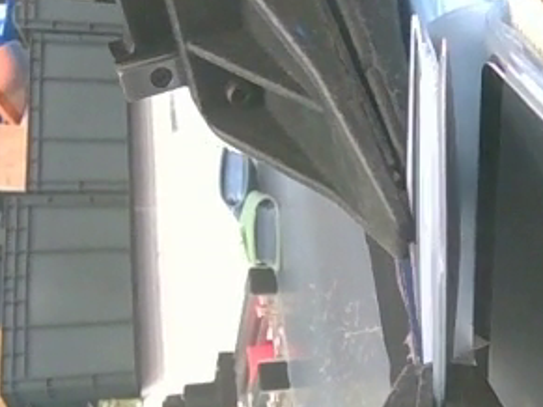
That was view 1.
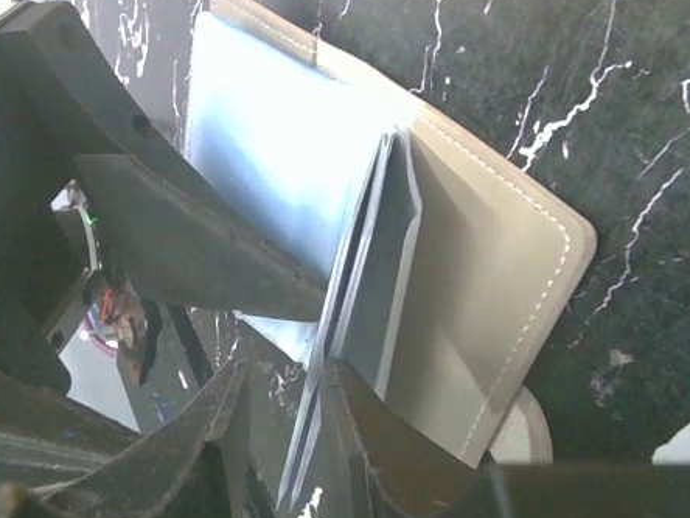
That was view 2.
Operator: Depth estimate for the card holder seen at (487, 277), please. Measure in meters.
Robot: 0.15 m
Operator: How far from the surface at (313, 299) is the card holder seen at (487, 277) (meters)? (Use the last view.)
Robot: 0.06 m
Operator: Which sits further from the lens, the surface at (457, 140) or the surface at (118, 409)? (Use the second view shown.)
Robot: the surface at (118, 409)
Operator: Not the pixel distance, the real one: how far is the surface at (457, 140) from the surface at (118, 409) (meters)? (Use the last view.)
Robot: 0.43 m
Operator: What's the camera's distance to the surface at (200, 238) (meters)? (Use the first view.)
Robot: 2.54 m
